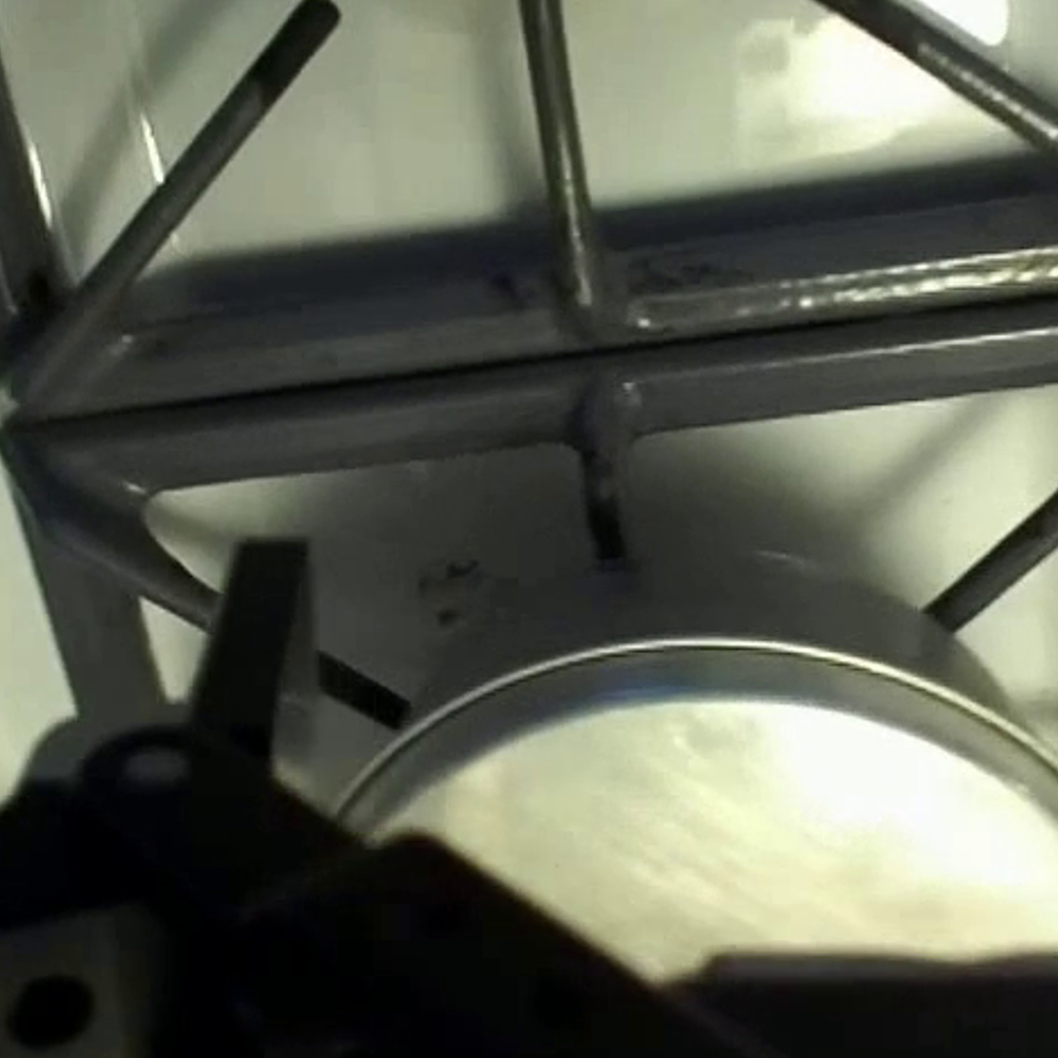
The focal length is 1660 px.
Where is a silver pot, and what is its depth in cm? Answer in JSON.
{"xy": [712, 748], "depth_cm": 26.8}
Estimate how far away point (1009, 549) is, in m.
0.329
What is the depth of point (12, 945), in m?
0.110
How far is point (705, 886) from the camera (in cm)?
27.8
